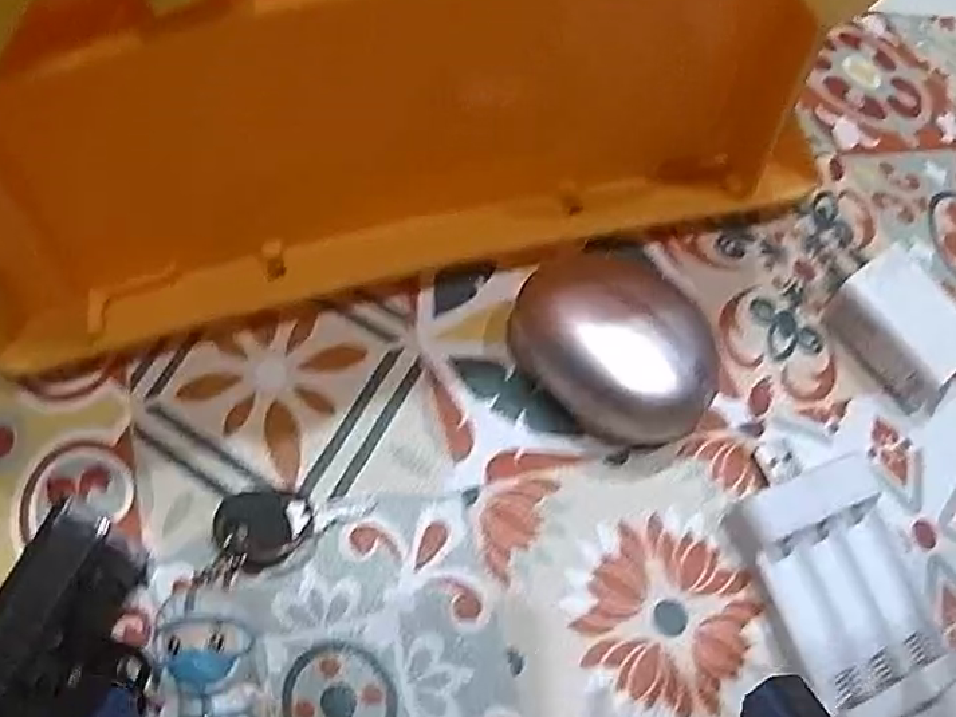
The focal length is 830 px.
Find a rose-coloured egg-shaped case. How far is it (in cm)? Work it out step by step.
Position in the image: (610, 346)
Endpoints: (539, 267), (697, 425)
Size in the image = sqrt((697 - 539)^2 + (425 - 267)^2) = 223 px
Actual size ≈ 6.2 cm
Depth = focal length * actual size / size in the image = 830 * 6.2 / 223 = 23.1 cm
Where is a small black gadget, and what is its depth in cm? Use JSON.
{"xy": [44, 629], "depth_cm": 18.6}
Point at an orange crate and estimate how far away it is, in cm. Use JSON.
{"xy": [369, 10], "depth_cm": 15.8}
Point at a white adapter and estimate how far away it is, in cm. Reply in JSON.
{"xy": [912, 338], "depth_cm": 22.8}
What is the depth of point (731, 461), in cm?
23.5
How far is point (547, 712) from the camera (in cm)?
20.7
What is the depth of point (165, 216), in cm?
21.1
